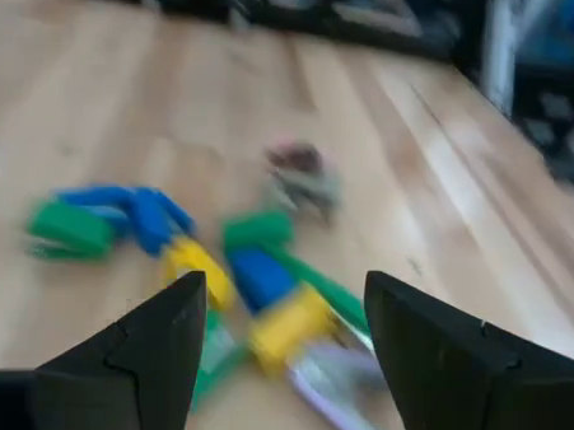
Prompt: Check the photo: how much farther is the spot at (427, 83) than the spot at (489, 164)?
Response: About 12.5 cm.

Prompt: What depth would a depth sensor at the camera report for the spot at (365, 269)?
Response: About 24.3 cm.

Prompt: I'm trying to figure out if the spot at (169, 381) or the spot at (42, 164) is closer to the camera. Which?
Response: The spot at (169, 381).

